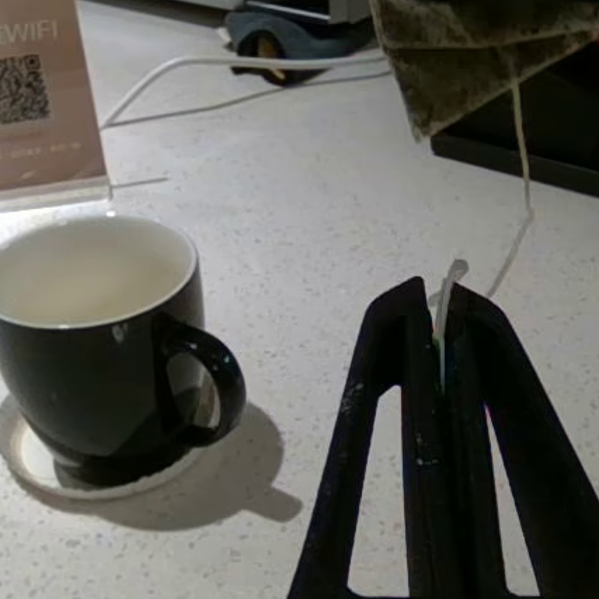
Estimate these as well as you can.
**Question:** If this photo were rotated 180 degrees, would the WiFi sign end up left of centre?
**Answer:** no

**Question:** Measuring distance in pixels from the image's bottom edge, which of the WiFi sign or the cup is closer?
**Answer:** the cup

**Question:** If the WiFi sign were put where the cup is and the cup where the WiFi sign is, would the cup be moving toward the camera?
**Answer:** no

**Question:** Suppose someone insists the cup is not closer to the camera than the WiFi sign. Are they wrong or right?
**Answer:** wrong

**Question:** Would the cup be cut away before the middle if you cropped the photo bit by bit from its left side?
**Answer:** yes

